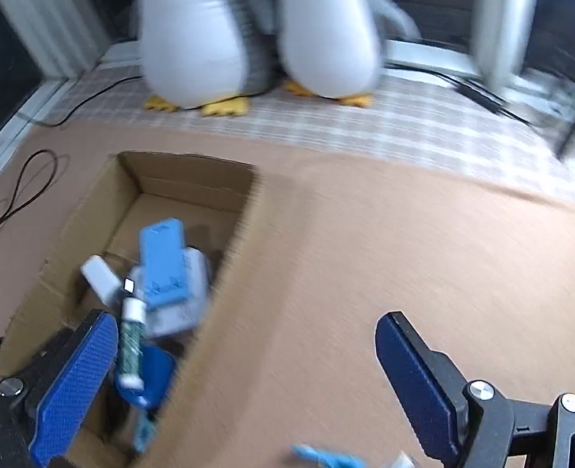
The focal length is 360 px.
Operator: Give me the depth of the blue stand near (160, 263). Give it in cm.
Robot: 27.8cm.
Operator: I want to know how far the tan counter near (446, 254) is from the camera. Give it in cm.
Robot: 28.7cm.
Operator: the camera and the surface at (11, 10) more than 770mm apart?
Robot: No.
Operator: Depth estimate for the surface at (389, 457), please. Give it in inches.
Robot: 8.4in.
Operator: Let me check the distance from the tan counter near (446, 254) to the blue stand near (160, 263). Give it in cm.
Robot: 24.2cm.
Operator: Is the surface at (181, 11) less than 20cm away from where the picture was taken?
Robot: No.
